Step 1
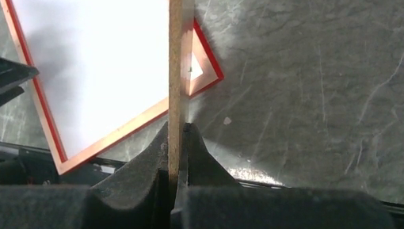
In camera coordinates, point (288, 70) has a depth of 39.5 cm.
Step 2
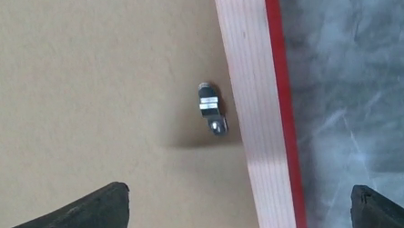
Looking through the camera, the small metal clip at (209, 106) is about 15.6 cm away.
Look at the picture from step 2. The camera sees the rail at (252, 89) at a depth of 14.0 cm.
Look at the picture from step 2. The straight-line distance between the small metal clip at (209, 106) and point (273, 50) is 3.6 cm.
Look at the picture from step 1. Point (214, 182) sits 8.5 cm from the camera.
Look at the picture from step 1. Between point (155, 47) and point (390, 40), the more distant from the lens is point (155, 47).
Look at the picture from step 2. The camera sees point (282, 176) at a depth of 15.3 cm.
